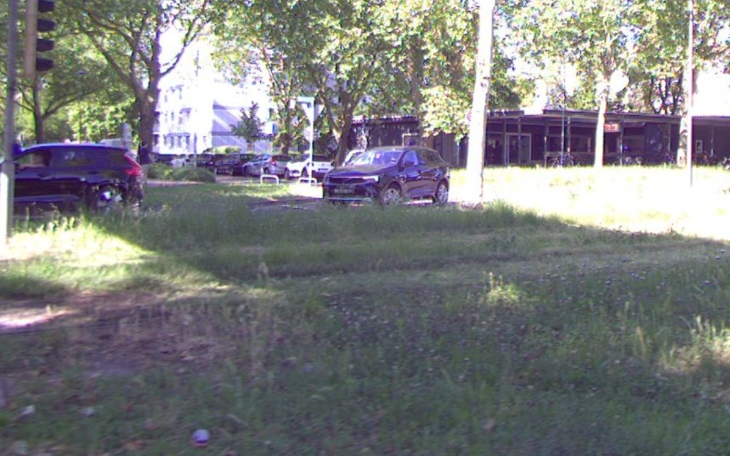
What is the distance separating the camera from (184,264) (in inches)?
358

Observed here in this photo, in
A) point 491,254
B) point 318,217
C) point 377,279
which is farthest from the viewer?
point 318,217

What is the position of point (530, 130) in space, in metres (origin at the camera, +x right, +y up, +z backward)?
(13.20, 7.37, -64.97)

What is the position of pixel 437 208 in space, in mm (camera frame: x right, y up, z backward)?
(1386, 358, -15637)

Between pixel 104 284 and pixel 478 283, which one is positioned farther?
pixel 104 284

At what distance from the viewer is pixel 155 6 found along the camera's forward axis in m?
49.4

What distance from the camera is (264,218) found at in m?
13.6

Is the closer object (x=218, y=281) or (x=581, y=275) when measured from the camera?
(x=581, y=275)

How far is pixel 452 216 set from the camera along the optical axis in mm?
14544

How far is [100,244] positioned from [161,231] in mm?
1136

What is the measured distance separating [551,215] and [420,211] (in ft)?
8.35

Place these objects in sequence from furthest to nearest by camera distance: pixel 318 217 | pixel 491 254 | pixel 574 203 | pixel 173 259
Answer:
pixel 574 203
pixel 318 217
pixel 491 254
pixel 173 259

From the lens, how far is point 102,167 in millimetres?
18713

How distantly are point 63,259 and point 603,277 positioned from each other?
18.5ft

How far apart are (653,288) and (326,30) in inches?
1446

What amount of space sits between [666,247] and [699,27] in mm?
35250

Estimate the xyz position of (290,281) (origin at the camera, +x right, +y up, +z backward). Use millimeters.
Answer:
(-699, -483, -8329)

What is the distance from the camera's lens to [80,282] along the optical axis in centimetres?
848

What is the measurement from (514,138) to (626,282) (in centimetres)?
5709

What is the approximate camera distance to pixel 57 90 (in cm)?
7068

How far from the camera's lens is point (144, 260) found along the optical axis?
9.30 m

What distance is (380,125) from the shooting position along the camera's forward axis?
64885 millimetres

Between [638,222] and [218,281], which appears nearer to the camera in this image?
[218,281]
